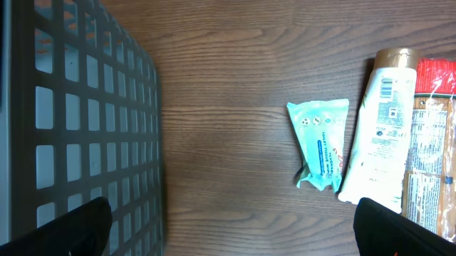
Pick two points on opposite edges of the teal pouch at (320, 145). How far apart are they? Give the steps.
True size ≈ 12.1 cm
Edge pixels: (317, 101), (323, 188)
Apparent size = √((323 - 317)² + (188 - 101)²) = 87 px
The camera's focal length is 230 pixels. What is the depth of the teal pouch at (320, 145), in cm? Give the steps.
Distance from the camera = focal length · true size / apparent size = 230 · 12.1 / 87 = 32.0 cm
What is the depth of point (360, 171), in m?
0.311
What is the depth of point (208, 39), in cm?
37.2
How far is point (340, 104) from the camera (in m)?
0.328
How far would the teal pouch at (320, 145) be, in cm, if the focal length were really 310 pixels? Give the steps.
Distance from the camera = focal length · true size / apparent size = 310 · 12.1 / 87 = 43.1 cm
